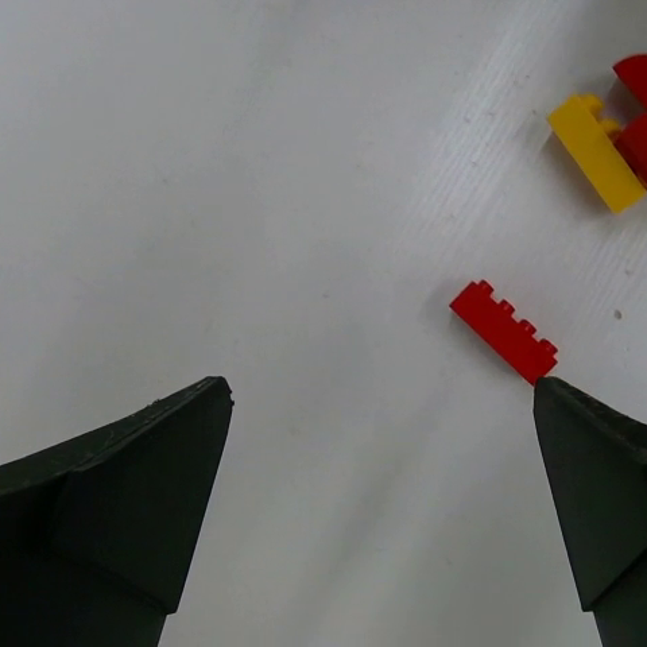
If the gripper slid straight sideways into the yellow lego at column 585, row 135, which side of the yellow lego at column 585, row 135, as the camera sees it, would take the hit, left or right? left
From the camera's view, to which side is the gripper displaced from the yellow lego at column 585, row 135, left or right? left
